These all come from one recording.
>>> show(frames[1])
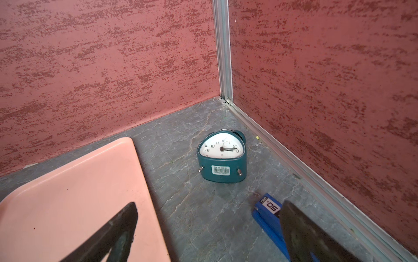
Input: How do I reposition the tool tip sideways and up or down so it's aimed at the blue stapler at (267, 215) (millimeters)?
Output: 81 to the right; 95 down
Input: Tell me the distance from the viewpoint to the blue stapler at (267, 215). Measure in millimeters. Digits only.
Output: 191
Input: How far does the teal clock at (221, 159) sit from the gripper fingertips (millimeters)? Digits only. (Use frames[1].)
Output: 143
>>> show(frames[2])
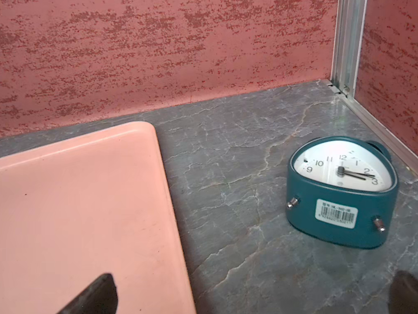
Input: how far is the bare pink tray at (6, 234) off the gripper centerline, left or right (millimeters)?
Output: 230 to the left
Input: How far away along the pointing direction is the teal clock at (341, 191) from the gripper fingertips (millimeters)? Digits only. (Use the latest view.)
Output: 103
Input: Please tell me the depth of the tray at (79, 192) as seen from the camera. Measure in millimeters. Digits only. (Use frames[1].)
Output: 298
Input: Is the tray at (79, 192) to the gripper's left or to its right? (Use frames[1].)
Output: left
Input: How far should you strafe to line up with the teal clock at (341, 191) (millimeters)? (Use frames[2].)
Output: 71 to the right
